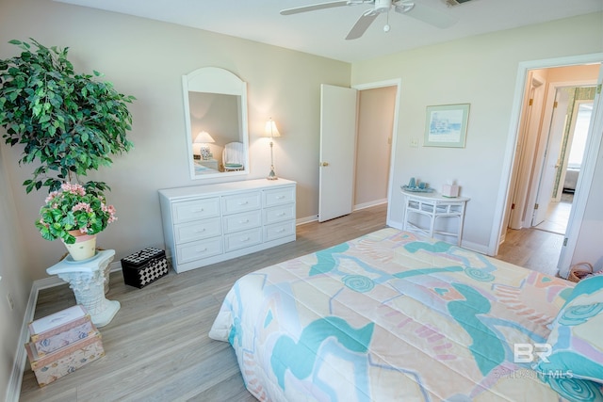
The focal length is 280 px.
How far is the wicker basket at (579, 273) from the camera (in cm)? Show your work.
Opposite edges: (568, 279), (591, 265)
Actual span ≈ 25.4 cm
Span in pixels = √((591 − 568)² + (279 − 265)²) = 27 px
Distance = focal length × actual span ÷ span in pixels = 280 × 25.4 ÷ 27 = 263.4 cm
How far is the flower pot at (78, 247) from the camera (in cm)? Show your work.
Opposite edges: (63, 243), (96, 243)
Actual span ≈ 23.4 cm
Span in pixels = 96 − 63 = 33 px
Distance = focal length × actual span ÷ span in pixels = 280 × 23.4 ÷ 33 = 198.5 cm
